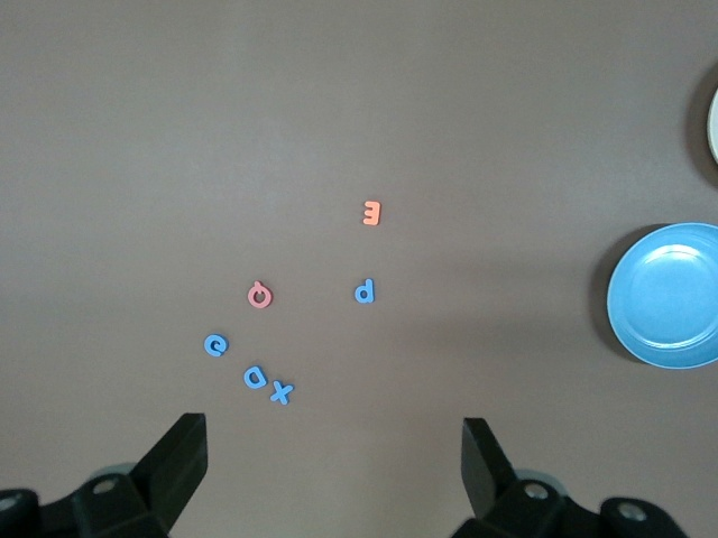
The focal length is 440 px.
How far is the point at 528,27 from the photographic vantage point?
1.846 feet

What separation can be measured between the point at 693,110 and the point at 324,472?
2.366 ft

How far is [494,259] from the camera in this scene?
23.81 inches

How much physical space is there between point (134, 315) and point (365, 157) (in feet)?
1.352

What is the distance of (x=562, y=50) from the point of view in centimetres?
56.4

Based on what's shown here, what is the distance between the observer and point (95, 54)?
1.957ft

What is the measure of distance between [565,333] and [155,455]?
604 millimetres

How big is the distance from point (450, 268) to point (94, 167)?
20.75 inches

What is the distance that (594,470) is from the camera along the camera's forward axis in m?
0.638

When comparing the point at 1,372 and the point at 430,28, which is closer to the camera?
the point at 430,28

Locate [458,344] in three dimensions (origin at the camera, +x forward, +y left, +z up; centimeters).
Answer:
(62.4, -13.7, -10.2)

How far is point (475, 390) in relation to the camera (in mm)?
631

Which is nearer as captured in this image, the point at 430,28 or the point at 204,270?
the point at 430,28

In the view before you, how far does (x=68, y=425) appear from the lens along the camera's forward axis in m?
0.675

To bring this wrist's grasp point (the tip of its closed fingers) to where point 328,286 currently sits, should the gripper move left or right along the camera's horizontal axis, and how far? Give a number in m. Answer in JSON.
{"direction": "left", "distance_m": 0.039}

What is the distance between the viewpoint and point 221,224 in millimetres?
619

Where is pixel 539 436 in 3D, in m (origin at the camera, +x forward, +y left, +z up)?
(0.636, -0.260, -0.240)

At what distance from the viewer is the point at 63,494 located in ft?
2.274

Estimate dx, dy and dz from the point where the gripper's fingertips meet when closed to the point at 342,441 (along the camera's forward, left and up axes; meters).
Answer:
(0.489, 0.019, -0.190)

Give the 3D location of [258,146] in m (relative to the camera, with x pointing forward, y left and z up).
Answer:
(0.601, 0.144, 0.177)

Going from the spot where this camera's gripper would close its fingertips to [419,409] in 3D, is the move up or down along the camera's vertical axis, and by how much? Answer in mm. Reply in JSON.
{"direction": "down", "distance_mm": 138}

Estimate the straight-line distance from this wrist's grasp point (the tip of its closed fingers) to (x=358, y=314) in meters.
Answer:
0.461

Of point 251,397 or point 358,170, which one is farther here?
point 251,397

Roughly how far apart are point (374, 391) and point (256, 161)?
1.214ft

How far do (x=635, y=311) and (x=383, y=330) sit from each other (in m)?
0.351
